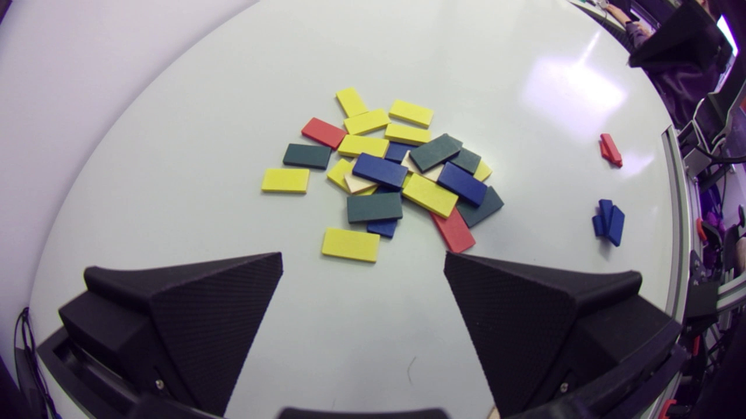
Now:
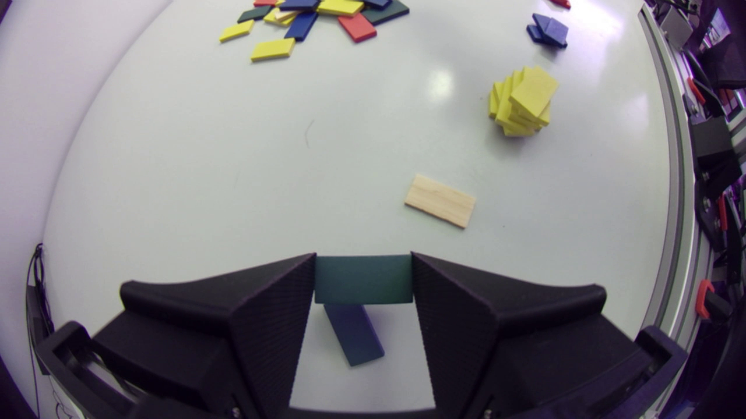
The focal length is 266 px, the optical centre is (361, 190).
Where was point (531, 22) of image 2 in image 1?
[597, 209]
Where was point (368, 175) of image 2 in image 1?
[463, 403]
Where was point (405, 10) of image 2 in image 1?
[500, 206]
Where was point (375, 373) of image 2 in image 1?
out of view
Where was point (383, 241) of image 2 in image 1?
out of view
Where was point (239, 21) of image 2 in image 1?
[286, 161]
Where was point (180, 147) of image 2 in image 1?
hidden
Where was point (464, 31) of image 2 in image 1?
[547, 236]
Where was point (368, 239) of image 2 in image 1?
out of view
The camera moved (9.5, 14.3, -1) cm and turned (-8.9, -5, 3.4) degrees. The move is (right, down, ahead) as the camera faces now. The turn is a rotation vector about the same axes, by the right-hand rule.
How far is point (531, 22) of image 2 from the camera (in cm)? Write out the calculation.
In image 1: (597, 209)
Lens distortion: too large to triangulate
Depth by eye ≈ 18.9 cm
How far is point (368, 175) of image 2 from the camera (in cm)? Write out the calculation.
In image 1: (463, 403)
Lens distortion: too large to triangulate
Depth by eye ≈ 16.7 cm
